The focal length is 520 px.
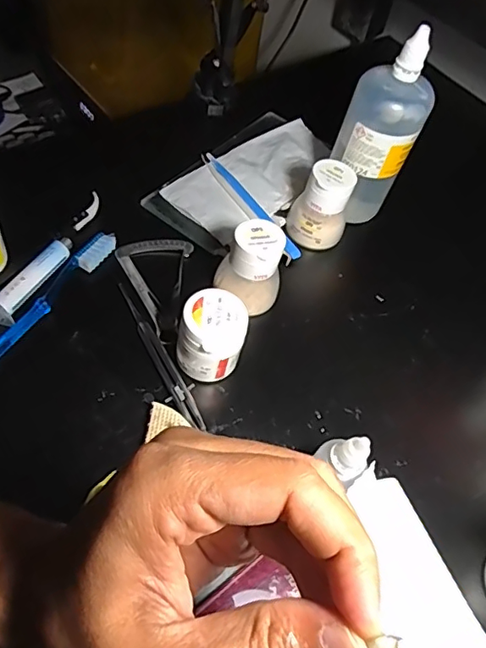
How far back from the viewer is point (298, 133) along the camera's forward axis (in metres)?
0.529

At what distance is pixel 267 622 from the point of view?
0.145 metres

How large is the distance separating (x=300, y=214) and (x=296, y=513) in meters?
0.331

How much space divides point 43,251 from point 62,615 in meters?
0.287

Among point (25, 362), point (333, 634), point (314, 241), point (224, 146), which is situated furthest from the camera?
point (224, 146)

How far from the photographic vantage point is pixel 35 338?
35.9cm

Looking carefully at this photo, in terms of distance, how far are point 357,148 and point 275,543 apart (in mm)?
333

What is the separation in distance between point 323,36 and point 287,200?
16.42 inches

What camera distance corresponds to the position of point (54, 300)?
37.3 cm

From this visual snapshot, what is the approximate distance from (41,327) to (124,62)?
499mm

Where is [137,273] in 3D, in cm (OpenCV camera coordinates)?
(-8.5, -3.9, 40.6)

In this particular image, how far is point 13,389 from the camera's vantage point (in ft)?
1.132

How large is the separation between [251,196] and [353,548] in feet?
1.247

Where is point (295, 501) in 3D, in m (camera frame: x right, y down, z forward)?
(0.014, 0.049, 0.144)

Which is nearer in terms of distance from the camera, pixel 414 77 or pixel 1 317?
pixel 1 317

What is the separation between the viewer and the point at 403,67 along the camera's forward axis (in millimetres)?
386

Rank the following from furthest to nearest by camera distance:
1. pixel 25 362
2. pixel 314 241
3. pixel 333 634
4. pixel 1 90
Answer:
pixel 1 90, pixel 314 241, pixel 25 362, pixel 333 634

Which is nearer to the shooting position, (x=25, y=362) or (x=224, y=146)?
(x=25, y=362)

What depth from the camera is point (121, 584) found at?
14.7 centimetres

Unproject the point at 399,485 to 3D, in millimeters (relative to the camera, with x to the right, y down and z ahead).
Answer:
(99, 104, 338)

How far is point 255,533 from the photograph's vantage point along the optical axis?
18.0 centimetres

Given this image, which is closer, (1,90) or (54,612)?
(54,612)

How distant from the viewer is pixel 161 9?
2.120 ft
